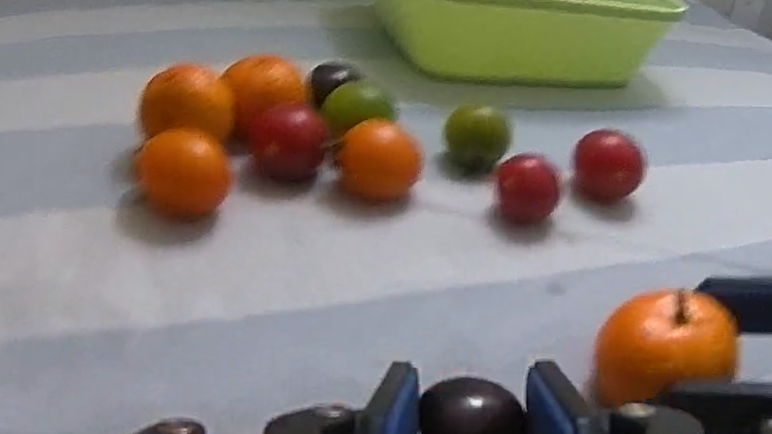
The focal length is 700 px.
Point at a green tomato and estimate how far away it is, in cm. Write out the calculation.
Position in the image: (479, 135)
Opposite edges: (477, 105), (477, 173)
Size in pixels = 173 - 105 = 68 px
Actual size: about 2.8 cm
Distance = focal length * actual size / size in pixels = 700 * 2.8 / 68 = 28.8 cm
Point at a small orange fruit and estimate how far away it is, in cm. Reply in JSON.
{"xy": [179, 169], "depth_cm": 20.9}
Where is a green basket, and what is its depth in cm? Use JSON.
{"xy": [531, 33], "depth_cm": 34.1}
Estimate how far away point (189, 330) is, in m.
0.183
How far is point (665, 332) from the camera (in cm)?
17.7
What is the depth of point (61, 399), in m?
0.153
